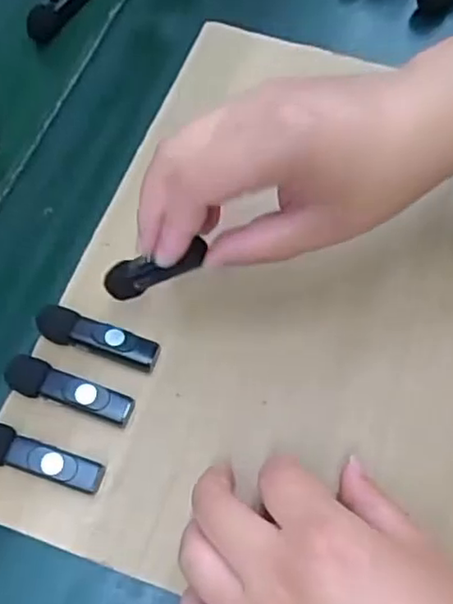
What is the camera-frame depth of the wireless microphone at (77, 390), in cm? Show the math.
Opposite edges: (6, 369), (132, 411)
True size parallel to the image plane ≈ 6.7 cm
Apparent size = sqrt((132 - 6)^2 + (411 - 369)^2) = 133 px
Focal length ≈ 640 px
Depth = focal length * true size / apparent size = 640 * 6.7 / 133 = 32.2 cm
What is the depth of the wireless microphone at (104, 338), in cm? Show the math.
Opposite edges: (36, 317), (157, 358)
True size parallel to the image plane ≈ 6.6 cm
Apparent size = sqrt((157 - 36)^2 + (358 - 317)^2) = 128 px
Depth = focal length * true size / apparent size = 640 * 6.6 / 128 = 33.0 cm
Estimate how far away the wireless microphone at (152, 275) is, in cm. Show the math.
Opposite edges: (103, 286), (207, 252)
True size parallel to the image plane ≈ 5.2 cm
Apparent size = sqrt((207 - 103)^2 + (286 - 252)^2) = 109 px
Depth = focal length * true size / apparent size = 640 * 5.2 / 109 = 30.5 cm
